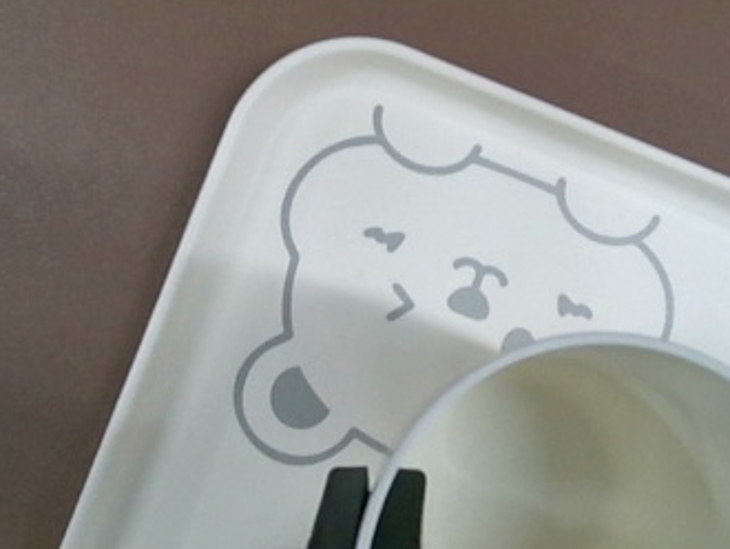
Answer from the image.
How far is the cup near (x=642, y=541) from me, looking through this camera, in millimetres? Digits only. 191
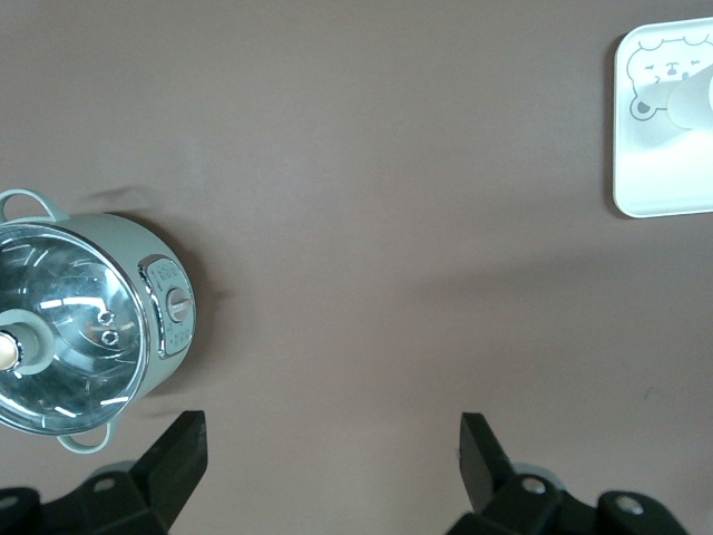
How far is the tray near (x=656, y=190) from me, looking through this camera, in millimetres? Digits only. 530
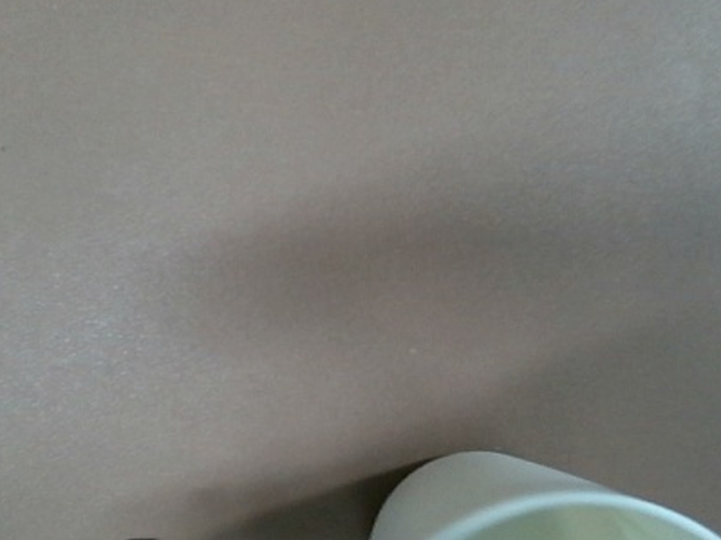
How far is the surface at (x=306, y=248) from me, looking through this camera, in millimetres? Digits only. 190
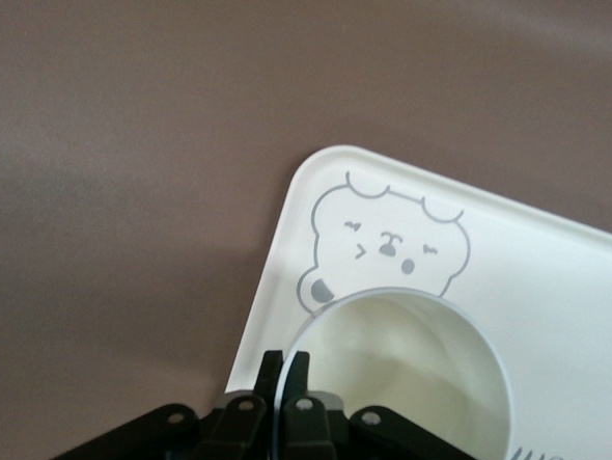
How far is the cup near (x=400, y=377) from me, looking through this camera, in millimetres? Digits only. 197
